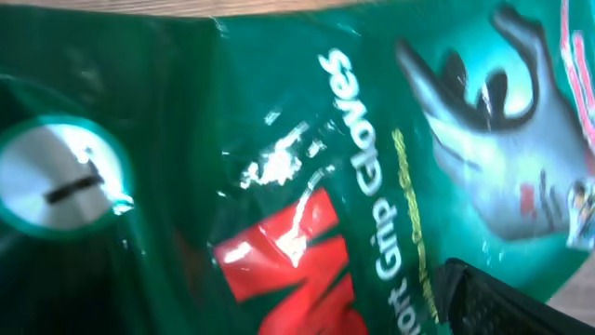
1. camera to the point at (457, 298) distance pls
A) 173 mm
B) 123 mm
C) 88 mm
C
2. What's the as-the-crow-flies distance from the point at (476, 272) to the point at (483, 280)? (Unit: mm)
4 mm.
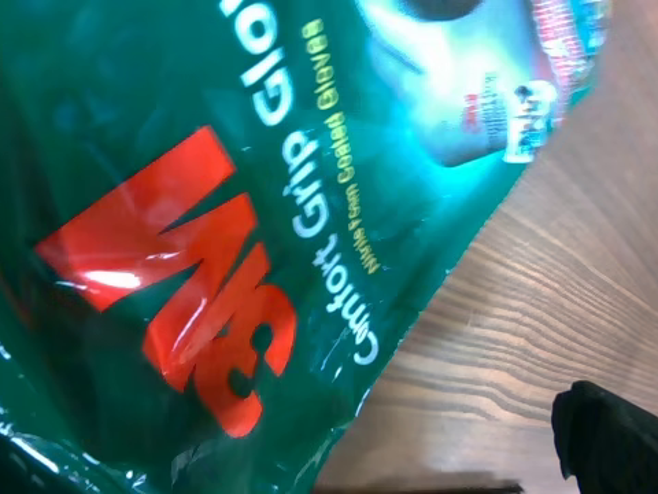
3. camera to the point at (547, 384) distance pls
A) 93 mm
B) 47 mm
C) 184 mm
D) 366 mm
D
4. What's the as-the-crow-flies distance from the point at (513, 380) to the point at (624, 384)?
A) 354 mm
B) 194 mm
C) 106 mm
B
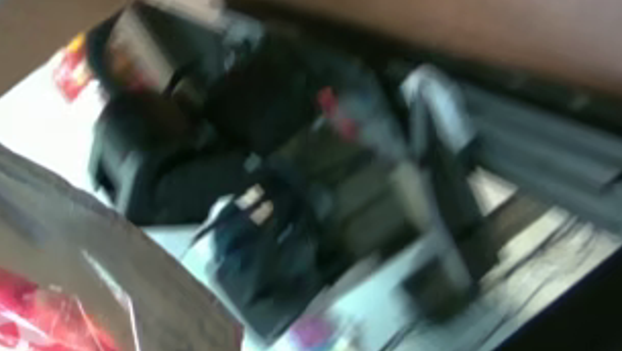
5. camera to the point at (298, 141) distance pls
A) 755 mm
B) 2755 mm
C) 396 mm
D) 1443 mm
C
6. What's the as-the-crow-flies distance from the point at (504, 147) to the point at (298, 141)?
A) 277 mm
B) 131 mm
B
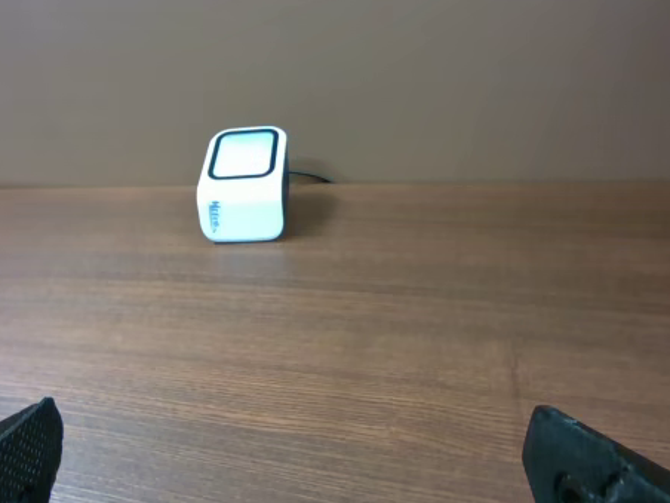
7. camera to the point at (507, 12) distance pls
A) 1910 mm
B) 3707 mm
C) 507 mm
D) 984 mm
C
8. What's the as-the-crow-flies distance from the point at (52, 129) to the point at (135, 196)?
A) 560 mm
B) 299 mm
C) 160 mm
C
